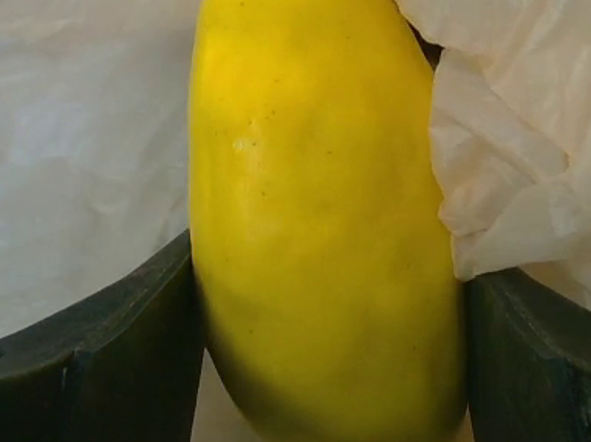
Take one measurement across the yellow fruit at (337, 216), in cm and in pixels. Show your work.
Real size: about 4.9 cm
Edge pixels: (191, 235), (440, 203)
Apparent size = sqrt((440 - 191)^2 + (235 - 203)^2) = 251 px
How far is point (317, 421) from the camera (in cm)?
11.1
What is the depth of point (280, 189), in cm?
10.8
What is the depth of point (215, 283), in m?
0.113
